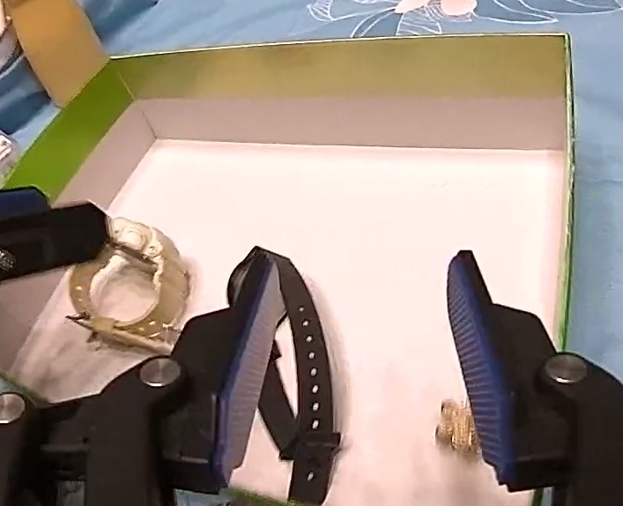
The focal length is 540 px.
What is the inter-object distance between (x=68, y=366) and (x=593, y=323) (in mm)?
255

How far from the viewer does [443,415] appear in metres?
0.192

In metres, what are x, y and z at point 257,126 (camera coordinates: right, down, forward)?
(-0.033, -0.075, 0.321)

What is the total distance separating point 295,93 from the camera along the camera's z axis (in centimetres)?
28.8

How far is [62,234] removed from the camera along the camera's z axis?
0.501 feet

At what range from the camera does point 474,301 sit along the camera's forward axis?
0.336 ft

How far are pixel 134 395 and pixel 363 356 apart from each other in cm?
15.9

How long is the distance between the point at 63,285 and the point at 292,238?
0.483ft

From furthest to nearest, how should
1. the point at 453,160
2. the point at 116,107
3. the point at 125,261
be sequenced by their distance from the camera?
1. the point at 116,107
2. the point at 125,261
3. the point at 453,160

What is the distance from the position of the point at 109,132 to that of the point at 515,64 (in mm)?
249

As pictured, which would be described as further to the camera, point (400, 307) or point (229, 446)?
point (400, 307)

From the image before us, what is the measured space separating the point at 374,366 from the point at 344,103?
14.0 cm

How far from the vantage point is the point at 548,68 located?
219 millimetres

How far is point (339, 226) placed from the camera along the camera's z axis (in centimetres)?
27.6

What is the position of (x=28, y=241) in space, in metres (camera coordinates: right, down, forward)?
(-0.081, 0.001, 0.142)

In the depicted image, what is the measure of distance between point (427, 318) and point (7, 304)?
226mm

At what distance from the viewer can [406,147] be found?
29.3 centimetres

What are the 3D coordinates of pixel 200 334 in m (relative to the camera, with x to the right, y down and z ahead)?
(-0.020, 0.015, 0.098)

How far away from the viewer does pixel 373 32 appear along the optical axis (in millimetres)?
384

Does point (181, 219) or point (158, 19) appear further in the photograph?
point (158, 19)

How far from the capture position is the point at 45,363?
275mm

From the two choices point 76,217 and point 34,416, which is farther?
point 76,217

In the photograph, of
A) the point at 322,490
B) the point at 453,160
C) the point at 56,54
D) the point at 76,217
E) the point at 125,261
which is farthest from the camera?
the point at 56,54
